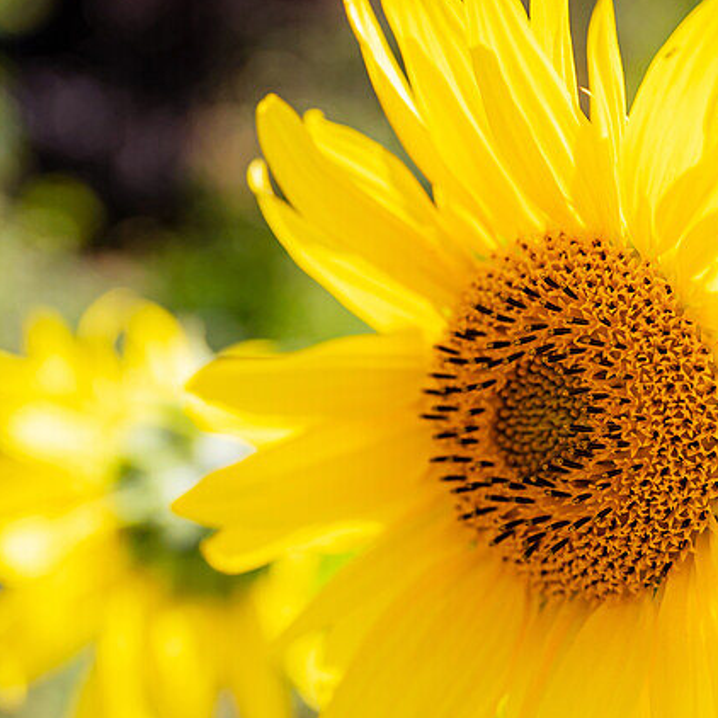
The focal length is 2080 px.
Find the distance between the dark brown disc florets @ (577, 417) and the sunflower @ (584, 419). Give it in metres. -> About 0.002m, straight-line.
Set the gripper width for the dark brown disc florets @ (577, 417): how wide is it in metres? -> Maybe 0.064m.
